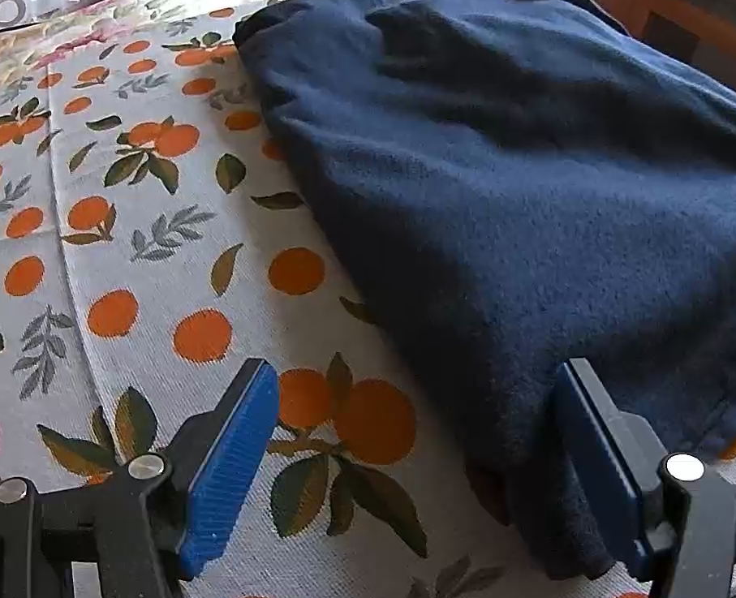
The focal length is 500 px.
Of the spot at pixel (456, 419) and the bed at (23, 268), the one in front from the camera's view is the spot at pixel (456, 419).
How much farther the spot at pixel (372, 394) is than the spot at pixel (385, 596) from the camera: four centimetres.
When the navy garment at (510, 203) and the spot at pixel (372, 564) are compared by distance to the camera, the closer is the spot at pixel (372, 564).
Straight-line distance, the bed at (23, 268) to the navy garment at (510, 203): nineteen centimetres.
From the lens, the spot at pixel (428, 545) is about twelve centimetres away.
The spot at pixel (385, 596) and the spot at pixel (214, 275) are twelve centimetres apart.
